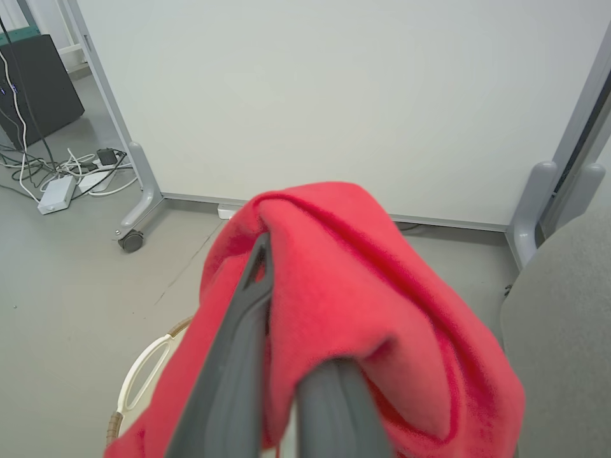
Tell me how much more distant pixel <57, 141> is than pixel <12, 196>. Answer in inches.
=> 17.6 in
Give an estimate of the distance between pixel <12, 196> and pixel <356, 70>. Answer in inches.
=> 53.8 in
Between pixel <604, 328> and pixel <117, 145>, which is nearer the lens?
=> pixel <604, 328>
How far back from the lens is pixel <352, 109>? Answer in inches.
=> 24.6 in
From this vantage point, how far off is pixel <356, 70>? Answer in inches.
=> 22.8 in
